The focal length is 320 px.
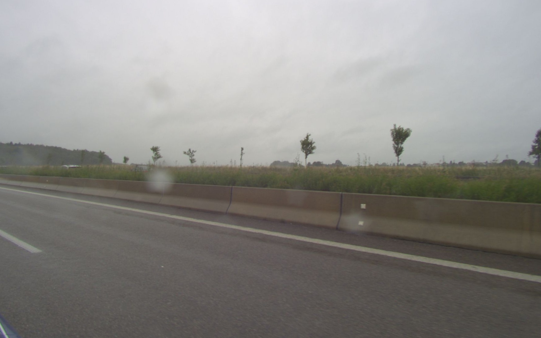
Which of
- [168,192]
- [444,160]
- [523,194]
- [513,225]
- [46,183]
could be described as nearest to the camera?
[513,225]

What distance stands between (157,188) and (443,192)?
924cm

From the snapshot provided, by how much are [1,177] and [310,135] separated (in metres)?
29.6

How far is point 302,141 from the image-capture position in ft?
121

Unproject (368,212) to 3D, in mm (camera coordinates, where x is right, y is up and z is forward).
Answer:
(2046, -869, 6902)

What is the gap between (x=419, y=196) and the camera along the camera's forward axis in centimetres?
640

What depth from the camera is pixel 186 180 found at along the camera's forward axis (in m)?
11.5

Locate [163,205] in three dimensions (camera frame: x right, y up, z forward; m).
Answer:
(-3.77, -1.24, 11.24)

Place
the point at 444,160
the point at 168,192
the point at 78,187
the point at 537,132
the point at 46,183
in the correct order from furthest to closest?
the point at 537,132 → the point at 46,183 → the point at 78,187 → the point at 168,192 → the point at 444,160

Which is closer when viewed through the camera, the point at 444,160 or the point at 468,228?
the point at 468,228

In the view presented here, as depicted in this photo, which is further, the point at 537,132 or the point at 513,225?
the point at 537,132

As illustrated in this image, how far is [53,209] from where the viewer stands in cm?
1078

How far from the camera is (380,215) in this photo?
6.78m

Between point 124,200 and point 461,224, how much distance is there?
1183cm

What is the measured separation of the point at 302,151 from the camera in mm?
36943

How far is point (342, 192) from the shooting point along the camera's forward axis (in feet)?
25.7

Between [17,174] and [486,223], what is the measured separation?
29.4 m

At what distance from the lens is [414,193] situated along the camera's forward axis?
7.00 m

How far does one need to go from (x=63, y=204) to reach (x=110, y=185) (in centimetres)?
249

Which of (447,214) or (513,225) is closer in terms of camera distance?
(513,225)

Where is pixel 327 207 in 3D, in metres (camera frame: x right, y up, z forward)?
(1.31, -0.87, 7.59)

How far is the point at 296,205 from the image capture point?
26.5 ft

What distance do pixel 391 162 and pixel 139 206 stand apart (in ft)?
75.5
